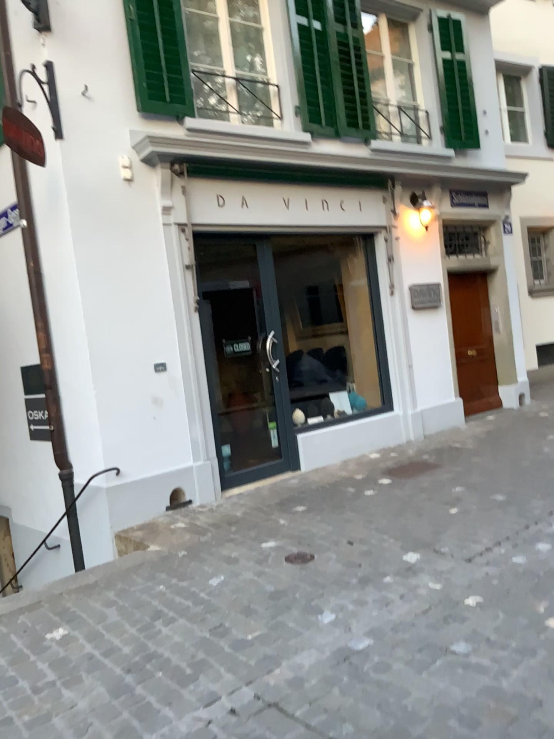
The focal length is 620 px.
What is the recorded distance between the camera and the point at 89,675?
2740 millimetres

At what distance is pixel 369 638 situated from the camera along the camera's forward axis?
9.15 feet

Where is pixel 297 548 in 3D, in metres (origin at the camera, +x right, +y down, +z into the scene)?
(0.14, 1.21, 4.00)

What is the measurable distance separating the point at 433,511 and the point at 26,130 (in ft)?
12.7

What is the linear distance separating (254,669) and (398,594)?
911 mm

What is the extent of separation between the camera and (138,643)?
297 cm

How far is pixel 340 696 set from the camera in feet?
7.81

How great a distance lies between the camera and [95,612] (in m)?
3.35

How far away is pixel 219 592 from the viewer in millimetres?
3457

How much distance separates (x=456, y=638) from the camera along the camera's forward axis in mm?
2674

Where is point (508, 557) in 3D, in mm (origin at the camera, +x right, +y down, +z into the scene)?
(1302, 1098, 3457)

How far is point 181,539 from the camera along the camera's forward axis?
4402 mm

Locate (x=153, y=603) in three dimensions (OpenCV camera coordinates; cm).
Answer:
(-68, 133, 339)

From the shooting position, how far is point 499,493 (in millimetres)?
4582
